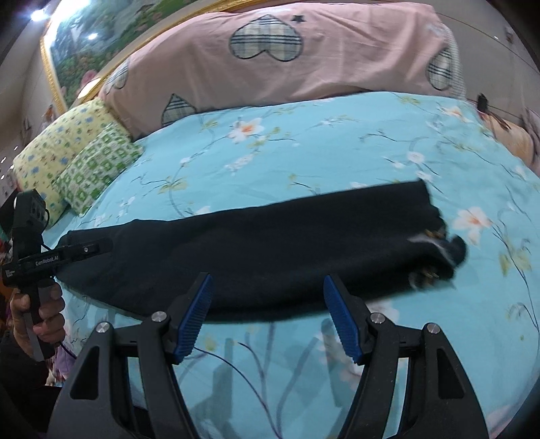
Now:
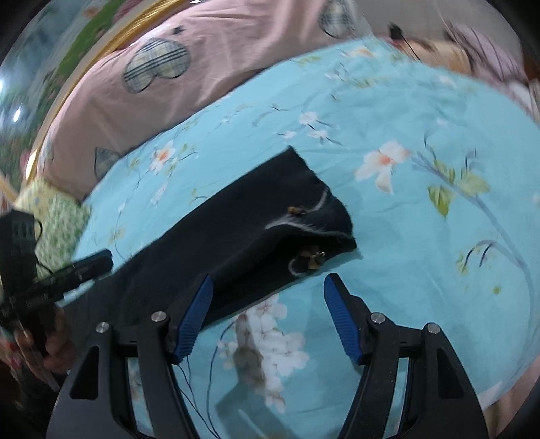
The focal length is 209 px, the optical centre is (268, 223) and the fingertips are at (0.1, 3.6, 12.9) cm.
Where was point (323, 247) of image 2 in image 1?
[439, 271]
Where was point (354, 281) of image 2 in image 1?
[447, 304]
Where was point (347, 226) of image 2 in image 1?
[460, 261]
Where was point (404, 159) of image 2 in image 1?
[488, 225]
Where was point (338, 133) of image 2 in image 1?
[439, 181]
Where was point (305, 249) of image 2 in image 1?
[425, 268]
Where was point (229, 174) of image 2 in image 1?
[334, 176]
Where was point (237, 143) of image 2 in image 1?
[344, 150]
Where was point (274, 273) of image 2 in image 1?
[394, 280]
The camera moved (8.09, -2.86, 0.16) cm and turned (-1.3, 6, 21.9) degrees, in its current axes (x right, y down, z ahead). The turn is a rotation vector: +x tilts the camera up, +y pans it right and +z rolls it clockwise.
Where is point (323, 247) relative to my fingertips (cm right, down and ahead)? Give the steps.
Match in image 1: (439, 271)
Lens distortion: too large to triangulate
Depth: about 12.7 cm
Right of the camera: about 3.5 cm
Down from the camera: about 1.5 cm
From the fingertips = (right, down, depth) - fingertips = (3.5, 1.5, 12.7) - (0.1, 3.6, 12.9) = (3.4, -2.1, -0.2) cm
Between the fingers? no
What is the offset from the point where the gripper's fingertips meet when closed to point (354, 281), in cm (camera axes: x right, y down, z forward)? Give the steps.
Match in image 1: (447, 304)
Lens distortion: too large to triangulate
Depth: about 11.2 cm
Right of the camera: about 5.1 cm
Down from the camera: about 3.4 cm
From the fingertips = (right, down, depth) - fingertips = (5.1, 3.4, 11.2) - (0.1, 3.6, 12.9) = (5.0, -0.2, -1.7) cm
Between the fingers? maybe
